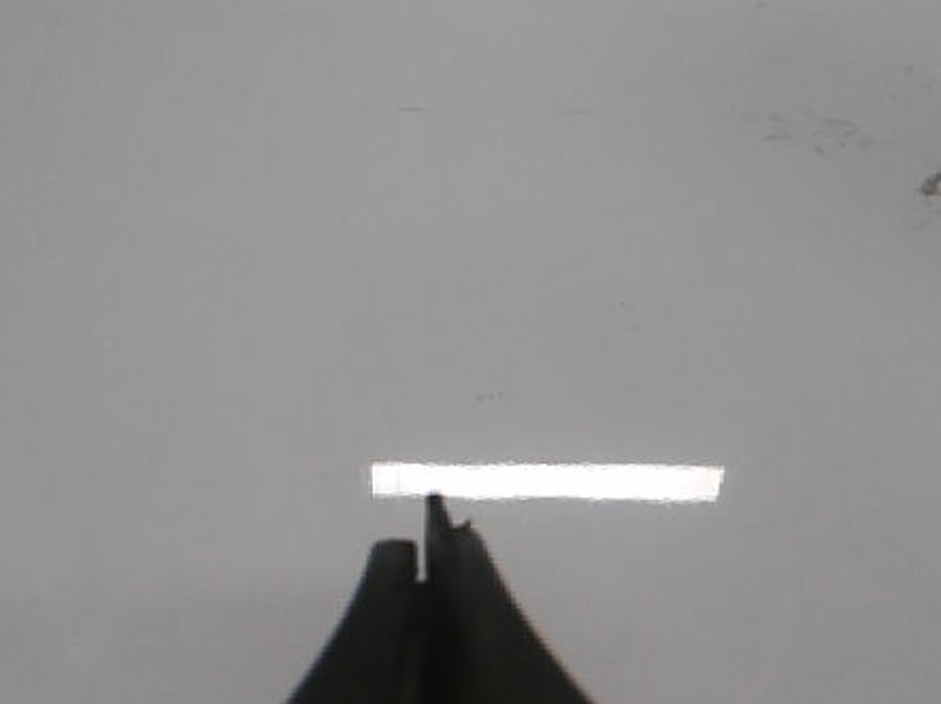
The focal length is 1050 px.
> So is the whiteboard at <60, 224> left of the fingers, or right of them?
Left.
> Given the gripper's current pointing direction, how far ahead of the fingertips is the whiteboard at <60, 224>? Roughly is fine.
10 in.
